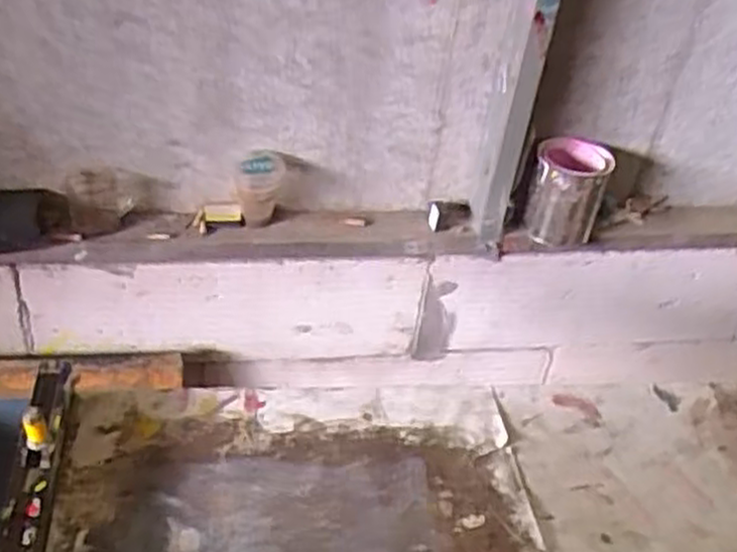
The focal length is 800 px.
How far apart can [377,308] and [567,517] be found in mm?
655

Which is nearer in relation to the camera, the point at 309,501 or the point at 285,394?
the point at 309,501

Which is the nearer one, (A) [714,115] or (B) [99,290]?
(B) [99,290]

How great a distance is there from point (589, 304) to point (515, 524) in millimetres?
776

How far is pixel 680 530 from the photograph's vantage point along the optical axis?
635 millimetres

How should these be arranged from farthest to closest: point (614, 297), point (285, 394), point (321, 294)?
1. point (614, 297)
2. point (321, 294)
3. point (285, 394)

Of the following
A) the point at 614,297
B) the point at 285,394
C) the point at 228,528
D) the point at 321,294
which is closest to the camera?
the point at 228,528

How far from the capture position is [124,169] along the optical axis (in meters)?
1.106

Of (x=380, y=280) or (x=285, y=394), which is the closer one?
(x=285, y=394)

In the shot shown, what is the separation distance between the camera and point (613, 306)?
4.424ft

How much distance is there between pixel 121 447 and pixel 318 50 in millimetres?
597

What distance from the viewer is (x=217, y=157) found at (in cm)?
112.3

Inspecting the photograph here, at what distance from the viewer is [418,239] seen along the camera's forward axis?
1.192 m

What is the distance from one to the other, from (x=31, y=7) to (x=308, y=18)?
0.344 meters

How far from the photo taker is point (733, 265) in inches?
52.47

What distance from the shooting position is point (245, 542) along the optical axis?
22.87 inches

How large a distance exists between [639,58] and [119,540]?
3.188 ft

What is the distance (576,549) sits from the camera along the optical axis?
2.002 feet

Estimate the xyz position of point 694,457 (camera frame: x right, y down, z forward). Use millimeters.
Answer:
(279, 156, 697)

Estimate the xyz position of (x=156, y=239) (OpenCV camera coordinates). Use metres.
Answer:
(-0.299, -0.052, 1.109)

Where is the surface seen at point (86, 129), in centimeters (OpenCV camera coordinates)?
(-38.3, -19.9, 106.2)

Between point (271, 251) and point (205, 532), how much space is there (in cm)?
61.1

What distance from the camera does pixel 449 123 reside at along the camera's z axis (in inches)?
45.97
